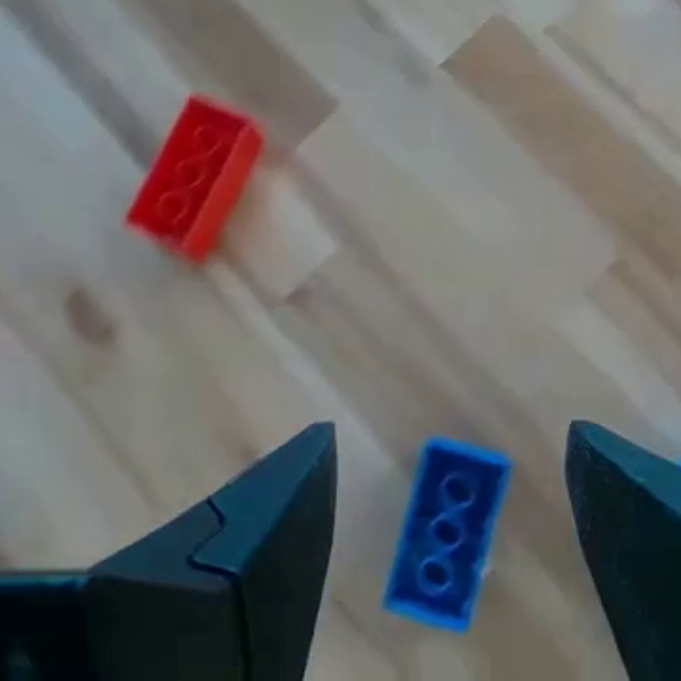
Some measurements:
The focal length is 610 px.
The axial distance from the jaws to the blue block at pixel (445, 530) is 0.098 m.
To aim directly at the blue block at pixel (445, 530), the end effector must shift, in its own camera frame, down.
